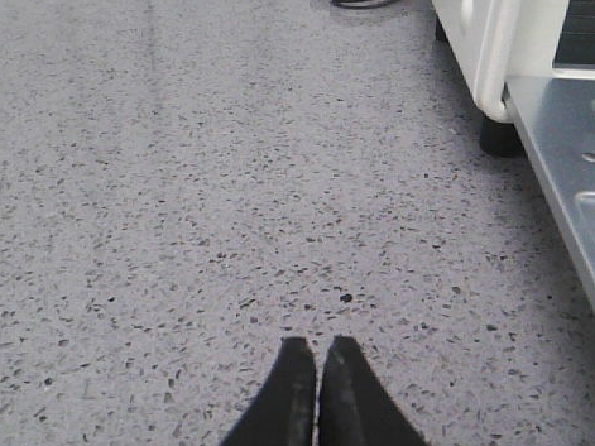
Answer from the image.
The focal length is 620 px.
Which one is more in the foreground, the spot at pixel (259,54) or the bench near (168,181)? That would be the bench near (168,181).
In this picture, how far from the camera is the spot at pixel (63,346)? Its depth is about 18.4cm.
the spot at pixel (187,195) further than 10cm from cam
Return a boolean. True
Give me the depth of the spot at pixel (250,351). About 18.1cm.
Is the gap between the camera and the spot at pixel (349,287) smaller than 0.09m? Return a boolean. False
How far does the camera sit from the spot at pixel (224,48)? Roughly 37.3cm.
